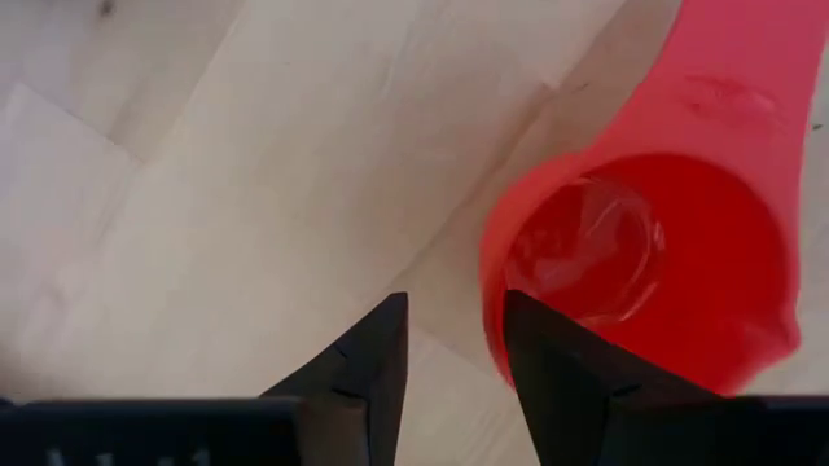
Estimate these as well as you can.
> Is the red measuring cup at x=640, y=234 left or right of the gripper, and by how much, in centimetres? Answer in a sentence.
The left-right offset of the red measuring cup at x=640, y=234 with respect to the end effector is 6 cm right.
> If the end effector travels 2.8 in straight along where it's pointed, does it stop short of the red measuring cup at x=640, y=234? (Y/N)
N
